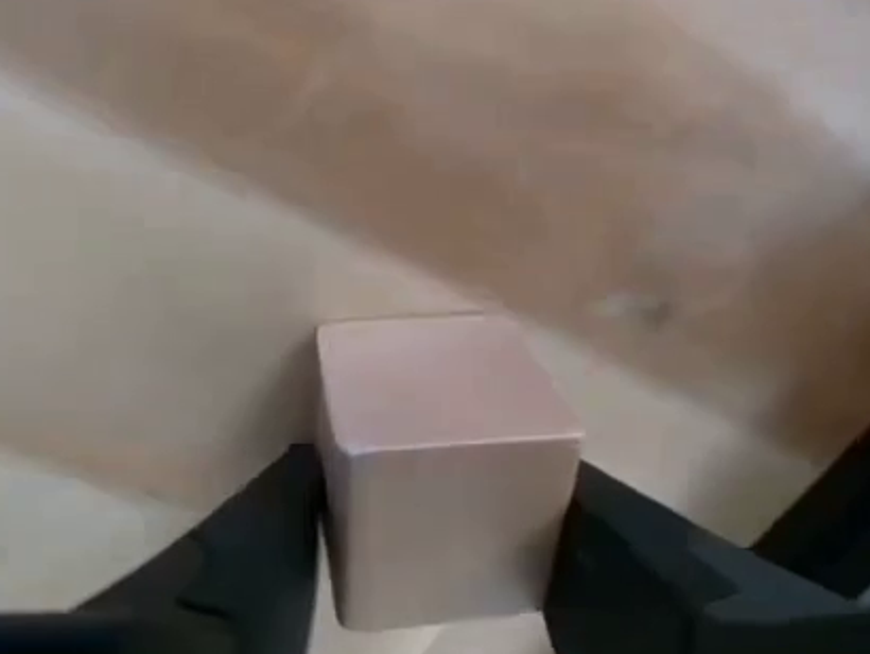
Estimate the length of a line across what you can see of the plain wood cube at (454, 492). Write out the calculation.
True size: about 4.2 cm
Endpoints: (438, 317), (466, 615)
Apparent size = sqrt((466 - 438)^2 + (615 - 317)^2) = 299 px
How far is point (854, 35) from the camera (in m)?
0.092
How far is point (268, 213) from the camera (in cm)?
9.2
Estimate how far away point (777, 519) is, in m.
0.139
